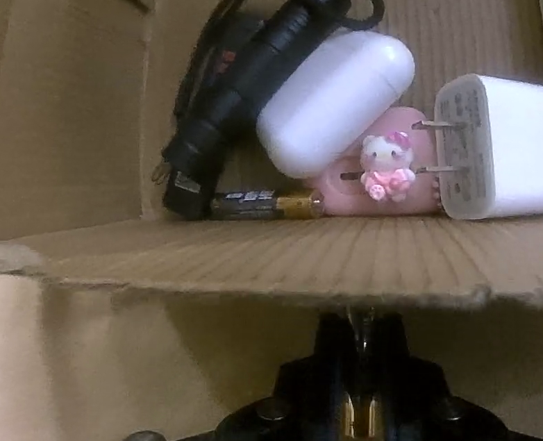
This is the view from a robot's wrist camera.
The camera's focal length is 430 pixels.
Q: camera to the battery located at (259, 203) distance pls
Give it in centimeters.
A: 14.8cm.
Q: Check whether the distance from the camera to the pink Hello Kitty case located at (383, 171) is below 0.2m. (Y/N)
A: Y.
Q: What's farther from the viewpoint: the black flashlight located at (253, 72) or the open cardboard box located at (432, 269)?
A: The black flashlight.
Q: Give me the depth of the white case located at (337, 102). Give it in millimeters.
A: 126mm.
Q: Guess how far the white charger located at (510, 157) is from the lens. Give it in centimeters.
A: 10.4cm.
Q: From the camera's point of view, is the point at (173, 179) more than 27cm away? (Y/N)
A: N.
